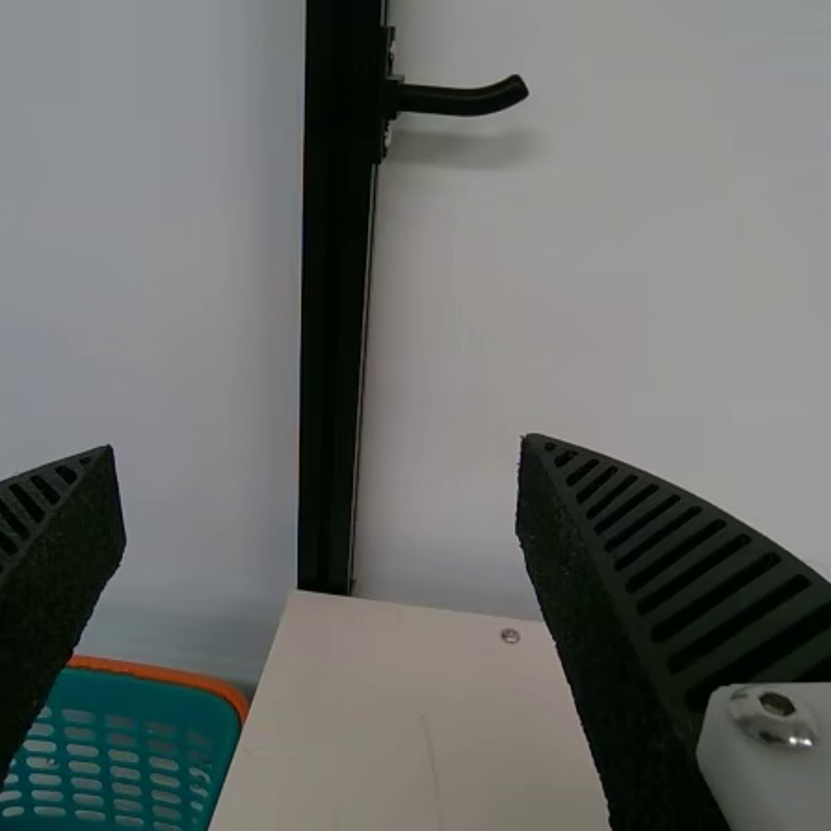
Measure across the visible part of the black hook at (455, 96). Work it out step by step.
Actual size: about 7.8 cm
Edge pixels: (389, 99), (529, 94)
Size in pixels = sqrt((529 - 389)^2 + (99 - 94)^2) = 140 px
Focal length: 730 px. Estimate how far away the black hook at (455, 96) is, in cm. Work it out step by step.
Depth = focal length * actual size / size in pixels = 730 * 7.8 / 140 = 40.7 cm
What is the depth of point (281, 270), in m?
0.489
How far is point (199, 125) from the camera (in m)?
0.448
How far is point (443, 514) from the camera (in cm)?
57.8
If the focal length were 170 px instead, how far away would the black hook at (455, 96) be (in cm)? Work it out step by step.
Depth = focal length * actual size / size in pixels = 170 * 7.8 / 140 = 9.5 cm
